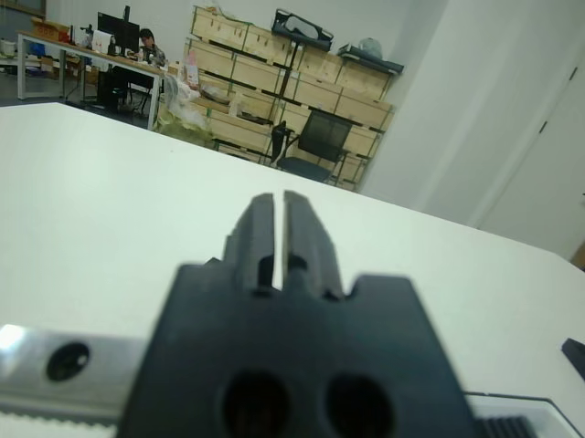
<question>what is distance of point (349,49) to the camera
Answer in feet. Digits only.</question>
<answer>8.2</answer>
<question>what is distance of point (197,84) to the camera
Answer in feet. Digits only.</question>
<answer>8.4</answer>
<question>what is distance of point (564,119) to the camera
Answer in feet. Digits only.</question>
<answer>7.0</answer>
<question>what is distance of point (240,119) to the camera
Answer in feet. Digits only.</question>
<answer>8.2</answer>
